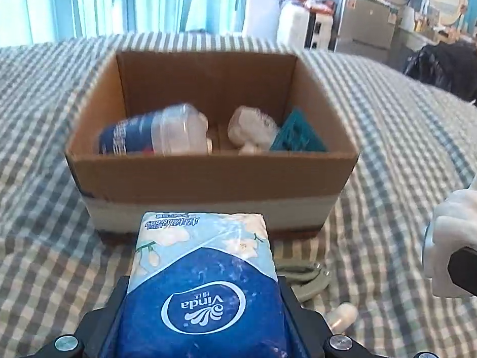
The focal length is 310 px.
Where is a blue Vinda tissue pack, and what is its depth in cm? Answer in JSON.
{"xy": [203, 325], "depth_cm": 8.5}
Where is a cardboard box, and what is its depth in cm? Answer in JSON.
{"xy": [293, 189], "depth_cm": 23.2}
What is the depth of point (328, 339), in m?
0.077
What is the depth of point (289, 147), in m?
0.272
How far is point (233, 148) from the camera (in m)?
0.362
